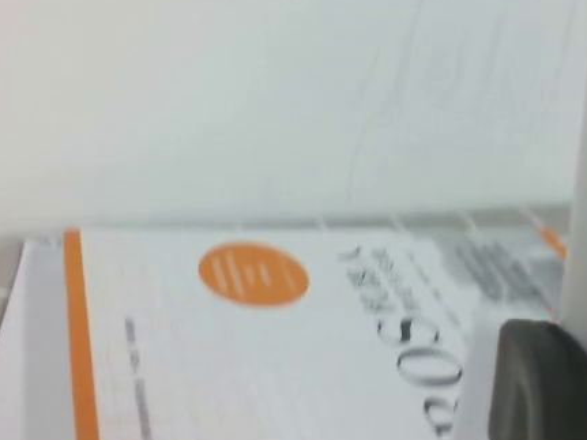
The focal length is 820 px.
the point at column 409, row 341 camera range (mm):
370
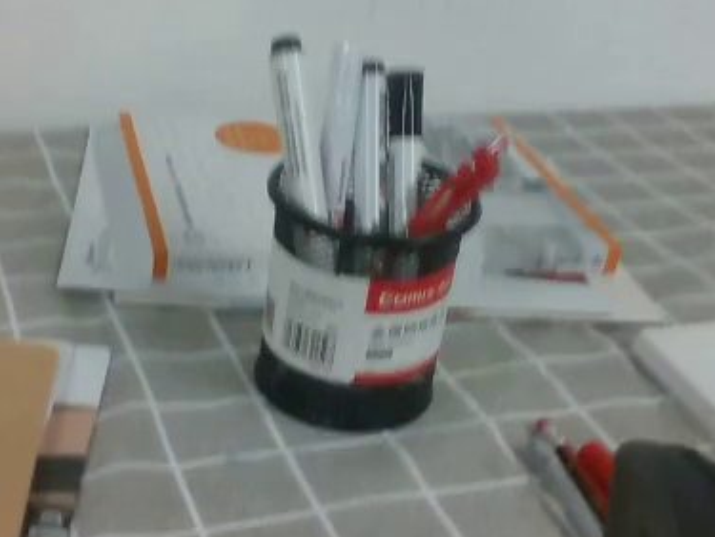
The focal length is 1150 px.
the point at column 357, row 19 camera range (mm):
795
